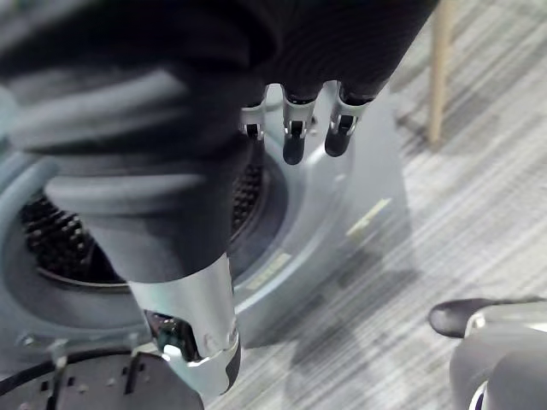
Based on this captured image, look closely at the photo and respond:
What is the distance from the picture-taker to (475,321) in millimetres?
446

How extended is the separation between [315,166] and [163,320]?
10.60 inches

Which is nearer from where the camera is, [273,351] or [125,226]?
[125,226]

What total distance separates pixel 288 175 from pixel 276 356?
0.53 metres

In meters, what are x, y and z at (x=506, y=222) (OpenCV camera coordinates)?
(0.456, 0.017, 0.489)

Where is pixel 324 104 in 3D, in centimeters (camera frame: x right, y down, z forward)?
(5.5, -10.4, 24.6)

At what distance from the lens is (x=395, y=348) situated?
0.52m

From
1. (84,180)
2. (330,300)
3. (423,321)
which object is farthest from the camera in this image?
(330,300)

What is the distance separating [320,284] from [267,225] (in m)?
0.33

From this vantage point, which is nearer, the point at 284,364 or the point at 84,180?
the point at 84,180

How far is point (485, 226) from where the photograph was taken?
505mm

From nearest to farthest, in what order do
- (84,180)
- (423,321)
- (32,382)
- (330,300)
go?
1. (84,180)
2. (32,382)
3. (423,321)
4. (330,300)

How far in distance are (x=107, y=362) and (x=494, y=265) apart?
2.134ft

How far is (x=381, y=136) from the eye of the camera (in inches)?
12.87

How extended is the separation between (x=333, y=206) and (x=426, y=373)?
1.267 feet

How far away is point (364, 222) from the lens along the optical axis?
50.2cm

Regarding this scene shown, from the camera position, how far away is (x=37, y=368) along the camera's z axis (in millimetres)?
275

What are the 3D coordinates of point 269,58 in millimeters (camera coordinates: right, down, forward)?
(1, -33, 55)

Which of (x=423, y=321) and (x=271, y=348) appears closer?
(x=423, y=321)

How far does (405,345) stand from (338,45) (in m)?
0.61

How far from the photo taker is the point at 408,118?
63.8 cm

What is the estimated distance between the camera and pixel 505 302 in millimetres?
459

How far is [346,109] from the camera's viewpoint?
121mm
